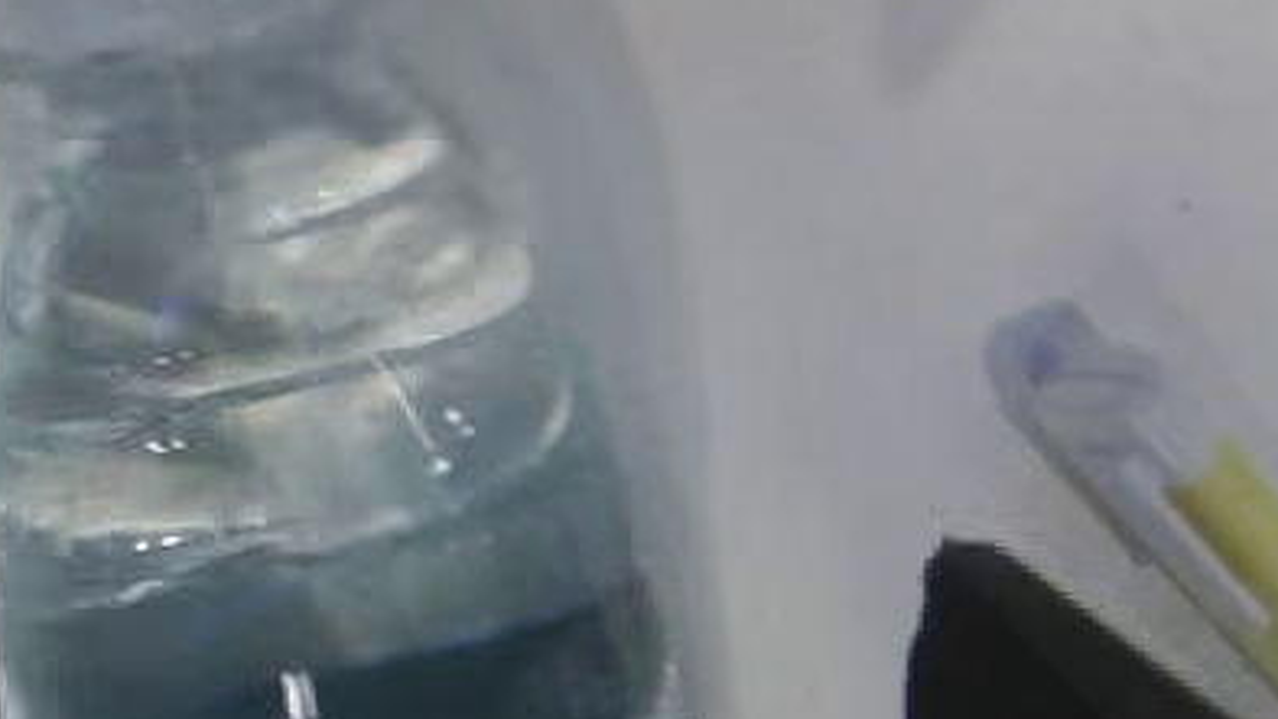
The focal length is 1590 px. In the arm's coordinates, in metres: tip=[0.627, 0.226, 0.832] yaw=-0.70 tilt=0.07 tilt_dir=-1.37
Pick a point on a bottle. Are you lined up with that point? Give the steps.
Bottle: at (310, 362)
Spot straight below the gripper: (431, 437)
Offset right in the image ≈ -0.011 m
Offset up in the image ≈ 0.007 m
Image right, in the arm's axes = (cos(yaw), sin(yaw)) = (cos(-0.70), sin(-0.70)) = (0.765, -0.644)
Image up, in the arm's axes = (-sin(yaw), cos(yaw)) = (0.644, 0.765)
Move = offset right × image right + offset up × image up = -0.011 × (0.765, -0.644) + 0.007 × (0.644, 0.765) = (-0.004, 0.012) m
New position = tip + move = (0.627, 0.226) + (-0.004, 0.012) = (0.623, 0.238) m
Length of the move = √((-0.004)² + 0.012²) = 0.013 m
Lined up (within 0.02 m)? 0.013 < 0.02, so yes
